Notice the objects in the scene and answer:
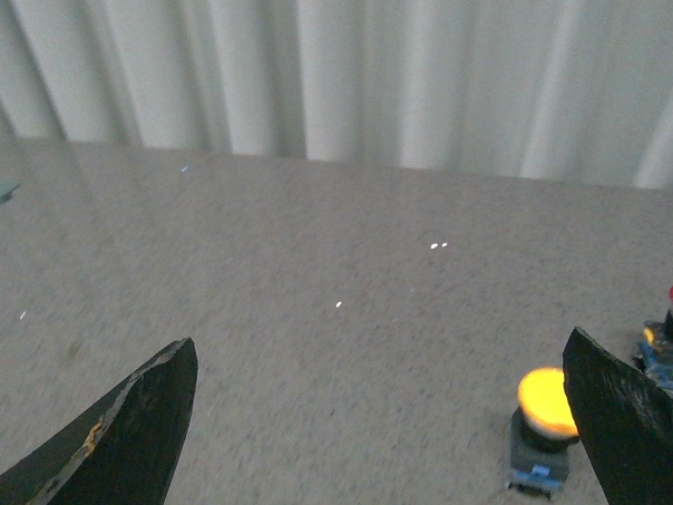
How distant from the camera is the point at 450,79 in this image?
56.3 cm

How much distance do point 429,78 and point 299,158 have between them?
0.712ft

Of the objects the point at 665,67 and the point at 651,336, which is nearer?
the point at 651,336

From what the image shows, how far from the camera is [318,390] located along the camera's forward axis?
0.326m

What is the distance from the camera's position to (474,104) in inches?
22.74

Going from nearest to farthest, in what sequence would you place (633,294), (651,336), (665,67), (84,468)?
(84,468) → (651,336) → (633,294) → (665,67)

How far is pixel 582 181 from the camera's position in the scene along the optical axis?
0.583m

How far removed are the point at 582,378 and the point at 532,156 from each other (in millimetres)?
542

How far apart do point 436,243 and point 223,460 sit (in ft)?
0.976

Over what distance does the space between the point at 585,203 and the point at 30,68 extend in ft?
2.807

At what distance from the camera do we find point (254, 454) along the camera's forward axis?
11.34 inches

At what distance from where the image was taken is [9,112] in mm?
750

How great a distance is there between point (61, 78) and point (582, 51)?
28.70 inches

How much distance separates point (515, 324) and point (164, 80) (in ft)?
1.970

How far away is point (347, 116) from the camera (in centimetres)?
62.9

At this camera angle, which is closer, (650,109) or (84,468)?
(84,468)

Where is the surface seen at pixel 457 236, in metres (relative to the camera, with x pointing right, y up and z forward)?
(0.130, 0.017, 0.482)

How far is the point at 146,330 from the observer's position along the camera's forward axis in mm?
385

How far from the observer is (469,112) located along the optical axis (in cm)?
58.4

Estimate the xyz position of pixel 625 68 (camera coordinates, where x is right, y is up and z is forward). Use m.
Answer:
(0.331, 0.211, 0.509)

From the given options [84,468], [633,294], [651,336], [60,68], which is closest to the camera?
[84,468]

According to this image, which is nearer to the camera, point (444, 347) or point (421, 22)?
point (444, 347)

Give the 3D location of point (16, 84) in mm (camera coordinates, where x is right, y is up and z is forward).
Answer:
(-531, 279, 726)
